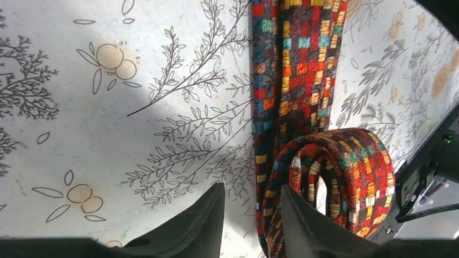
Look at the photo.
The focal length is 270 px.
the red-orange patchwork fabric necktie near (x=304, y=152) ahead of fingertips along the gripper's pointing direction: 1.0 in
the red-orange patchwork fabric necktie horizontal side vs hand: right
